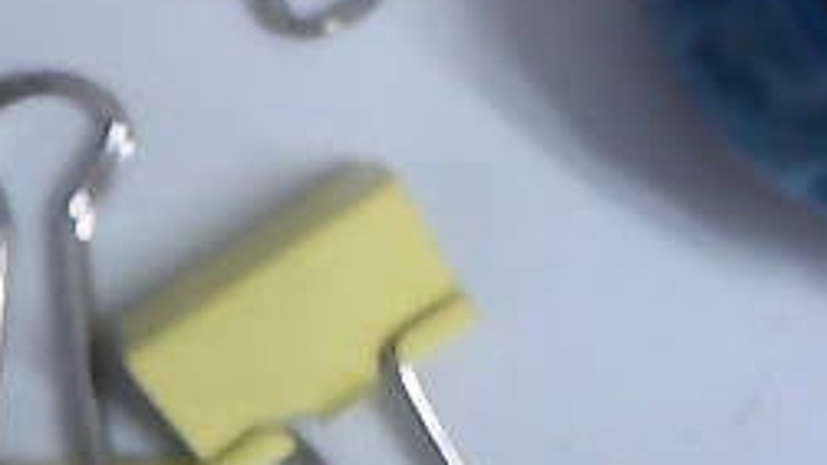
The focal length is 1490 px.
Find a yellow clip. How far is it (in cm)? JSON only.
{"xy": [271, 338], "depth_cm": 11.9}
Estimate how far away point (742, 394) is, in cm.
12.7
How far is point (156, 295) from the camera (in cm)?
12.5
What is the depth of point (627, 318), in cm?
12.7
